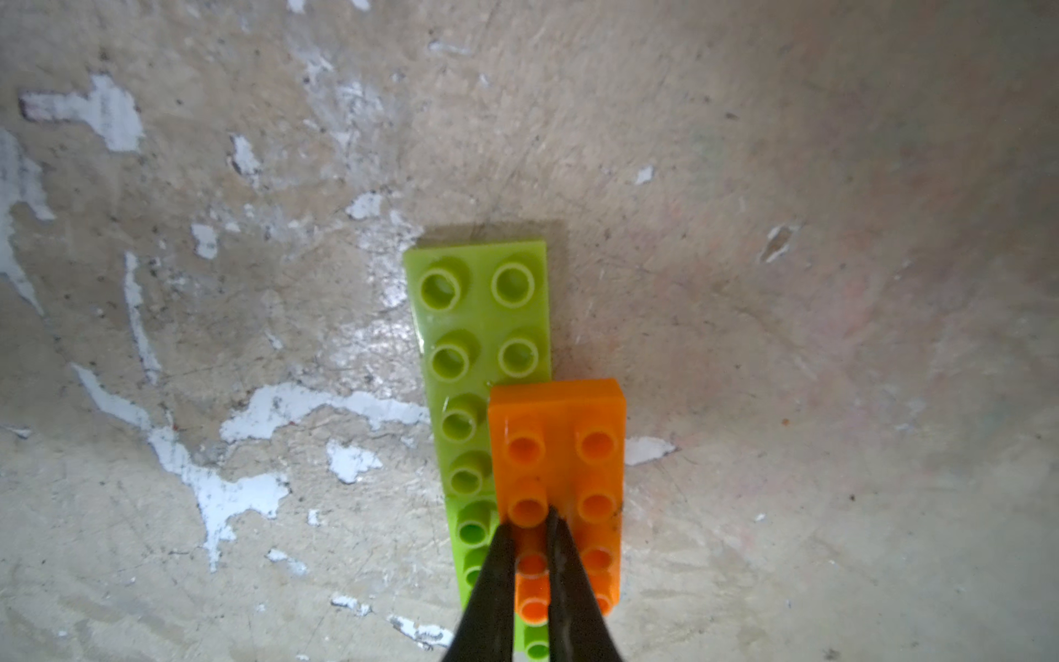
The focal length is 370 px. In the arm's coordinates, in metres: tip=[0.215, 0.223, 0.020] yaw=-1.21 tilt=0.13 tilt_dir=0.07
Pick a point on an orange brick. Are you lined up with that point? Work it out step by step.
Orange brick: at (559, 459)
Going straight down, the gripper lands at: (529, 542)
Error right in the picture ≈ 0.006 m
Error up in the picture ≈ 0.024 m
Picture right, in the arm's axes = (cos(yaw), sin(yaw)) = (cos(-1.21), sin(-1.21)) = (0.353, -0.936)
Picture up, in the arm's axes = (-sin(yaw), cos(yaw)) = (0.936, 0.353)
Move = error right × picture right + error up × picture up = 0.006 × (0.353, -0.936) + 0.024 × (0.936, 0.353) = (0.025, 0.003) m
Goal = tip + move = (0.215, 0.223) + (0.025, 0.003) = (0.240, 0.226) m
Length of the move = √(0.025² + 0.003²) = 0.025 m
Lined up (within 0.02 m)? 0.025 ≥ 0.02, so no
